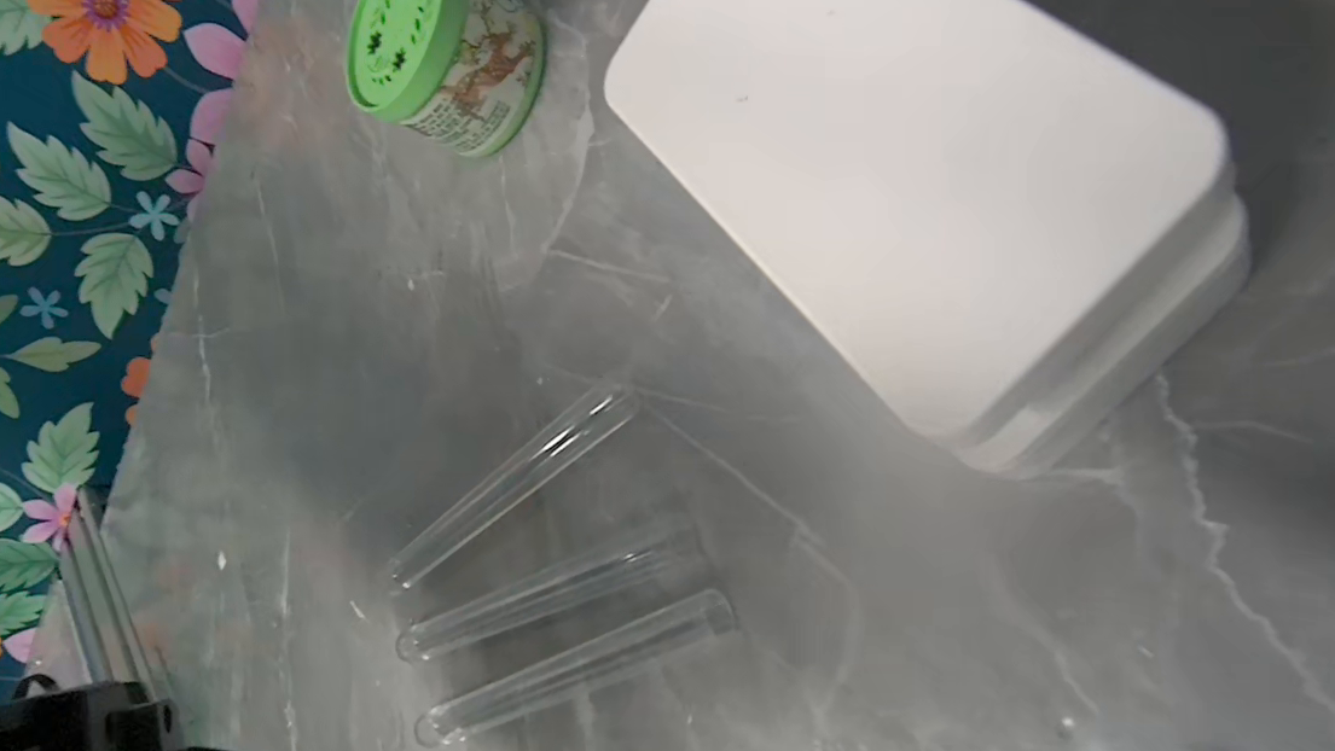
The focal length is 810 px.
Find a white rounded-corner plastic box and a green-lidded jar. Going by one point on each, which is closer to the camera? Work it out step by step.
White rounded-corner plastic box: at (969, 185), depth ≈ 15.3 cm
Green-lidded jar: at (446, 50), depth ≈ 29.7 cm
Depths: 15.3 < 29.7
Closer: white rounded-corner plastic box
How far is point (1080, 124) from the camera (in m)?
0.142
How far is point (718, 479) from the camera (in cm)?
24.7
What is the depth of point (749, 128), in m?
0.188
